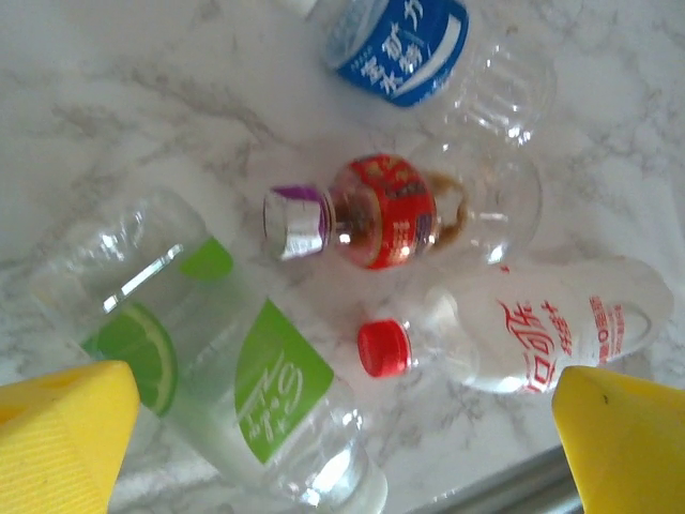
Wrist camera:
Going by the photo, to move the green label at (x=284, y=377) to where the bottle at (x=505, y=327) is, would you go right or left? right
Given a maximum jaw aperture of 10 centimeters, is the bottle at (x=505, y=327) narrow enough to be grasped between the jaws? Yes
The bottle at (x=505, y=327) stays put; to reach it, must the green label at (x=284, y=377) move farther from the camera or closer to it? farther
